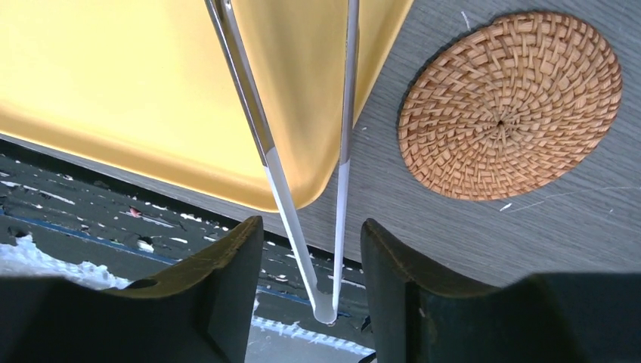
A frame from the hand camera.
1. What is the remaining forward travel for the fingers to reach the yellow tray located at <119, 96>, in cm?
7 cm.
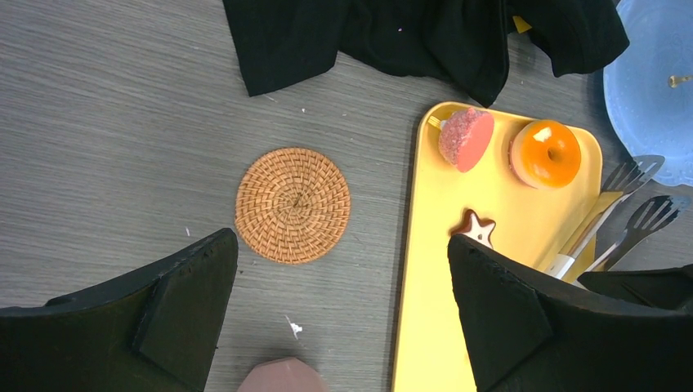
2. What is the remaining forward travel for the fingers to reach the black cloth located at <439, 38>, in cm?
21 cm.
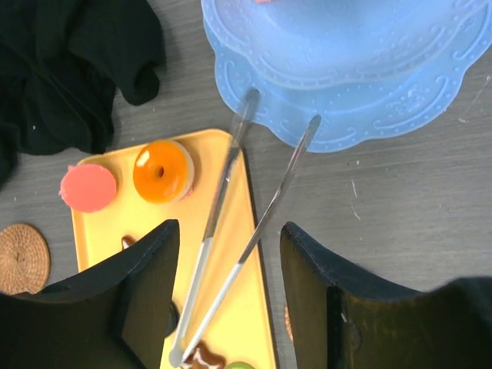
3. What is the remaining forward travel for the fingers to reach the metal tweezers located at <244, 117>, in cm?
19 cm.
